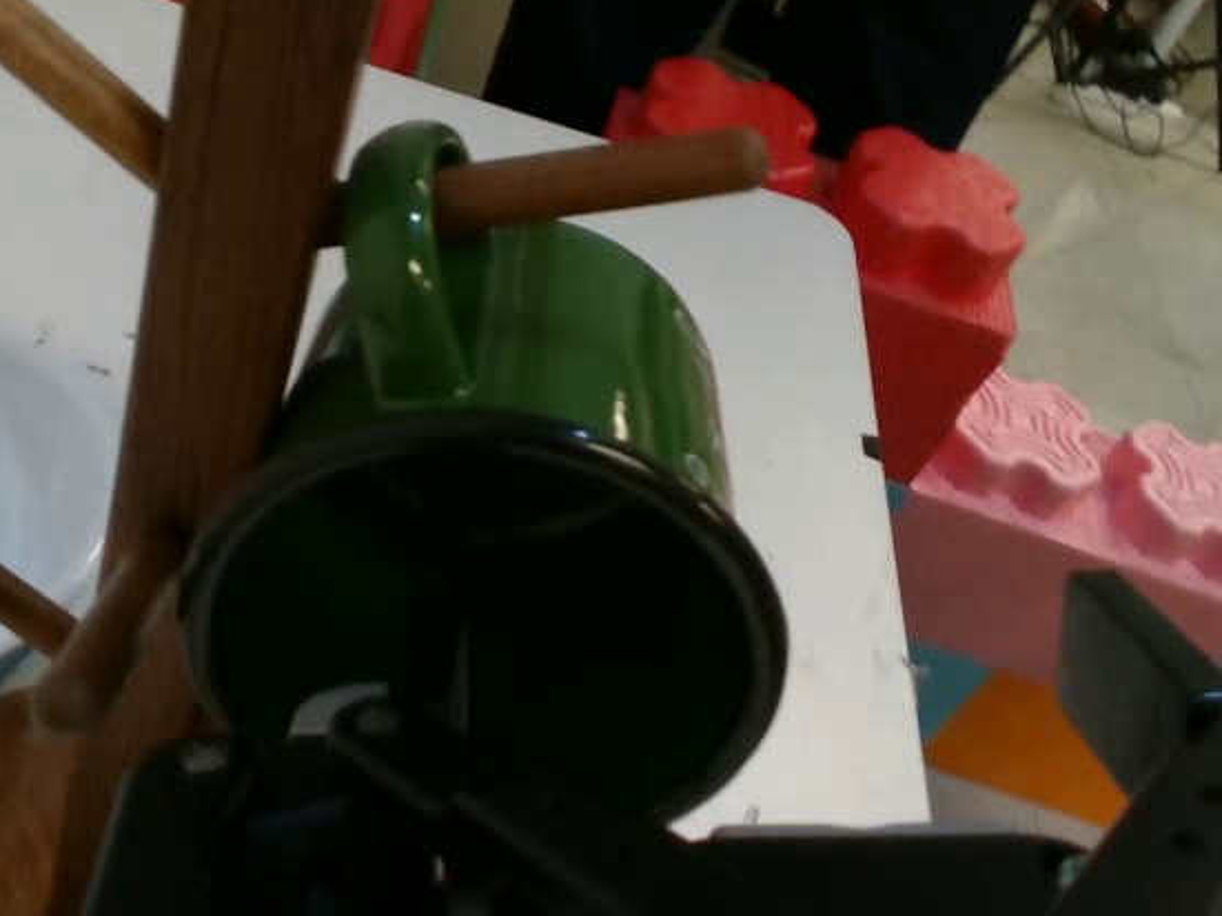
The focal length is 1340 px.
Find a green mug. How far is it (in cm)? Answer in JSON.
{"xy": [548, 449], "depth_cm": 18.1}
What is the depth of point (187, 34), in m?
0.17
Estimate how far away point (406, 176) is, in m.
0.19
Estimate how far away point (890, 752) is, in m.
0.50
